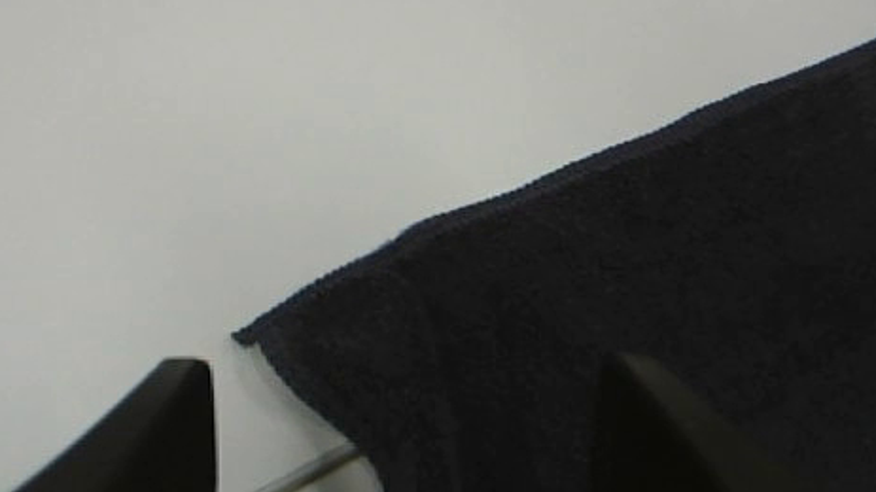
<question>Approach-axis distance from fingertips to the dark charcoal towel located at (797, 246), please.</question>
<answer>3.6 inches</answer>
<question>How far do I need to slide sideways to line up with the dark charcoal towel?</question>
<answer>right by 3.6 inches</answer>
